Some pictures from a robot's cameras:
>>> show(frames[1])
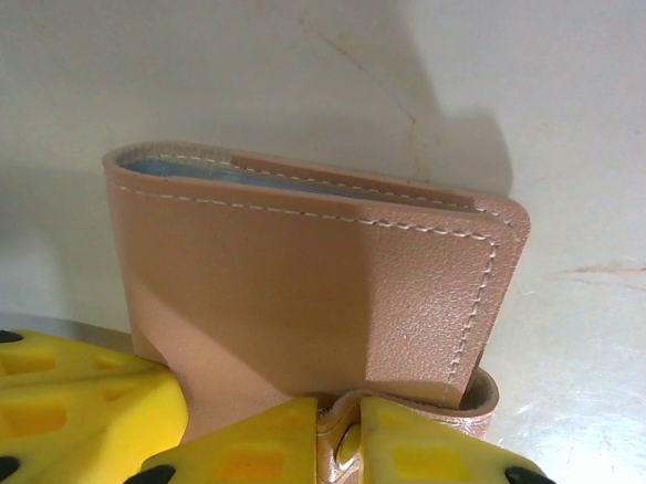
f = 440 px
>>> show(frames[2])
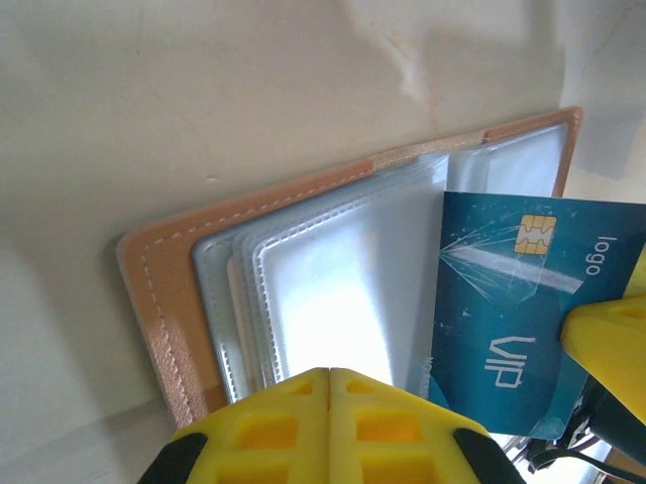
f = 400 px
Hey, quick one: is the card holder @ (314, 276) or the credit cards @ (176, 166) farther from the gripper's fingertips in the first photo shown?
credit cards
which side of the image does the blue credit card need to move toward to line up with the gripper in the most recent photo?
left
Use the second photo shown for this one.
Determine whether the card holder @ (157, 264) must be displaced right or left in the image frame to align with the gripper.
right
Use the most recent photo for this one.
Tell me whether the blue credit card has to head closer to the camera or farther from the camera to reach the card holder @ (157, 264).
closer
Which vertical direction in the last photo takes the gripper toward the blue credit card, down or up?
up
